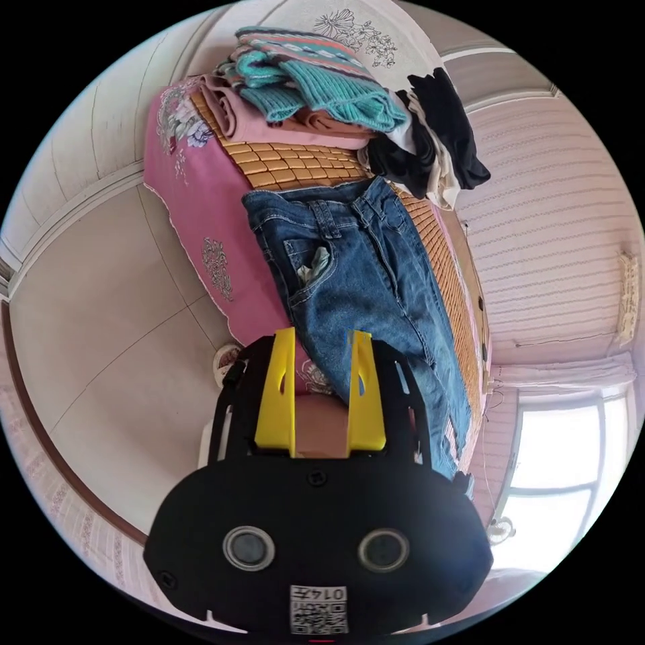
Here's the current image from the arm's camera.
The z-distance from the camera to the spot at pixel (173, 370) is 51.1 centimetres.
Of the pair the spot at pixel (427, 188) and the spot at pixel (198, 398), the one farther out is the spot at pixel (198, 398).
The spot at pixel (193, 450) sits 49.8 centimetres from the camera.
